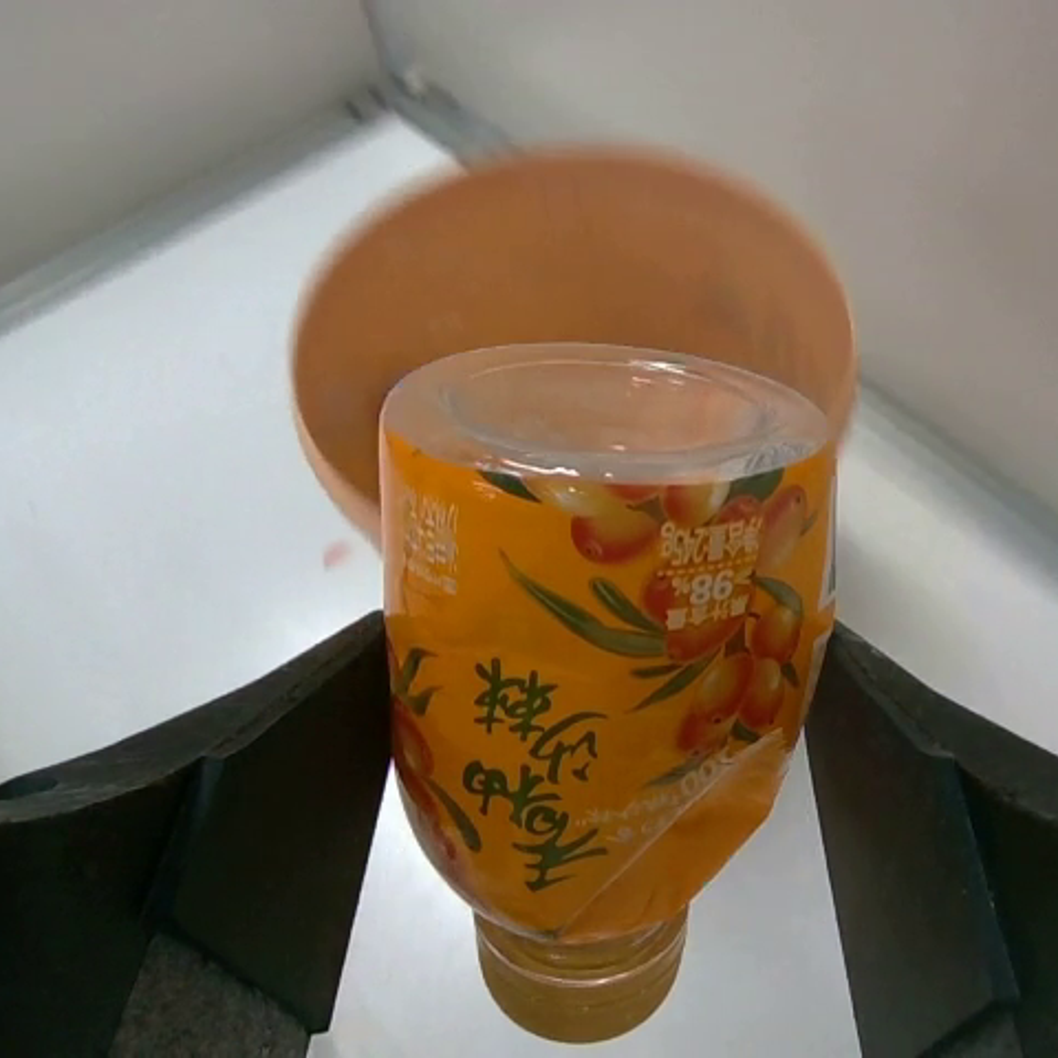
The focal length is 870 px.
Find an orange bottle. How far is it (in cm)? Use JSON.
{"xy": [605, 640], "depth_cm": 10.3}
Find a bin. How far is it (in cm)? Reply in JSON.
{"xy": [351, 331], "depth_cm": 39.8}
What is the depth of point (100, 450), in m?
0.625
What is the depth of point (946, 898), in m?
0.078
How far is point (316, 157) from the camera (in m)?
0.797
